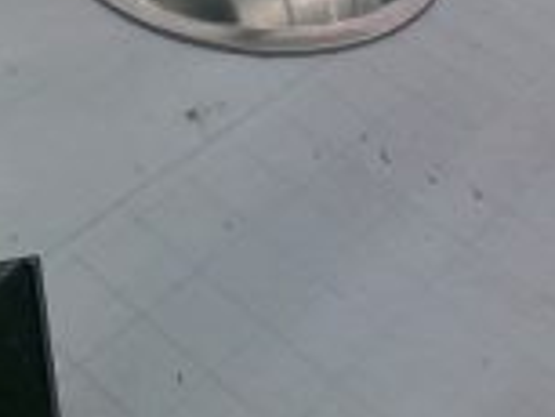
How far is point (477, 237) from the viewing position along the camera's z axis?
8.76 inches

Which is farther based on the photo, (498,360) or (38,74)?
(38,74)

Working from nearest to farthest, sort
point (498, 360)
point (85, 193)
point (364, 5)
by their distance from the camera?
point (498, 360), point (85, 193), point (364, 5)

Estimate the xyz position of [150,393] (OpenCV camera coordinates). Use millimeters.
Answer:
(-29, 43, 184)

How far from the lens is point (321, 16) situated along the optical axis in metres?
0.276

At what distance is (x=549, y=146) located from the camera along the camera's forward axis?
0.250m

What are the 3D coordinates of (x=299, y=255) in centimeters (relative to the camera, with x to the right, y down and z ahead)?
(0.6, 1.3, 21.3)

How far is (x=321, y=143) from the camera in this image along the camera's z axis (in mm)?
241

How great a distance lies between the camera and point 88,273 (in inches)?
8.06

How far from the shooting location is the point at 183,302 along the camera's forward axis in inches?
7.91

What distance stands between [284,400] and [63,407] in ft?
0.164

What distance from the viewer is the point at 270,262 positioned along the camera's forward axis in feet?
0.693

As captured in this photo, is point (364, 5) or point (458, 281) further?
point (364, 5)

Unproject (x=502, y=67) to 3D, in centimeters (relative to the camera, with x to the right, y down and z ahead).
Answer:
(8.0, -5.0, 27.4)

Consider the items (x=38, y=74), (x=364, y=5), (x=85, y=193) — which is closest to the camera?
(x=85, y=193)

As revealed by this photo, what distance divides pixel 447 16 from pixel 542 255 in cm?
11.0

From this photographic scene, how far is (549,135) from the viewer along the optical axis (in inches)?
9.96

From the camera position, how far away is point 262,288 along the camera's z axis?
0.205 m

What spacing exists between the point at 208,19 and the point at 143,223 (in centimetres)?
8.6

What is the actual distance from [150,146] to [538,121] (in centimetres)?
12.6

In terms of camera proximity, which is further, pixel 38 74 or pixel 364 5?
pixel 364 5

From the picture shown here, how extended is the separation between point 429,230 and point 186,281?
7.0 centimetres

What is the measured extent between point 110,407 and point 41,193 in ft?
0.222
